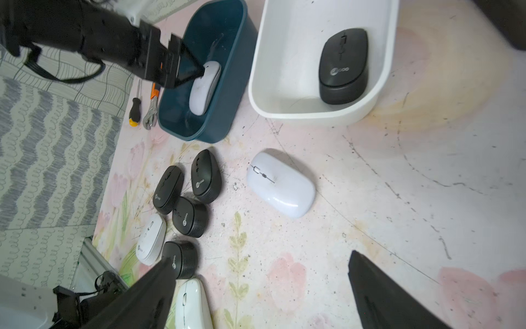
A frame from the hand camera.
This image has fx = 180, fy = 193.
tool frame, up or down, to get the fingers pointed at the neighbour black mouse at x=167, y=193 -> down
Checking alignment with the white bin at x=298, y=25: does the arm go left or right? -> right
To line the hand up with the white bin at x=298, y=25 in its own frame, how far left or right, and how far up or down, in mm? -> right by 61 mm, up by 139 mm
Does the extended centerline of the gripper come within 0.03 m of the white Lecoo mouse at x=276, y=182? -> no
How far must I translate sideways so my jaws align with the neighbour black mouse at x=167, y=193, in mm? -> left by 193 mm
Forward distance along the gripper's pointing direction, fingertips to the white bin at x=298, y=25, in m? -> 0.304 m
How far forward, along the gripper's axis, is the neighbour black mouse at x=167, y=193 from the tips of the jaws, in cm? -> 24.5 cm
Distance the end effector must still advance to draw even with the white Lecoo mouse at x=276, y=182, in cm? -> 15.1 cm
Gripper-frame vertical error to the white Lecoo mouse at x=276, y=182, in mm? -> down by 49 mm
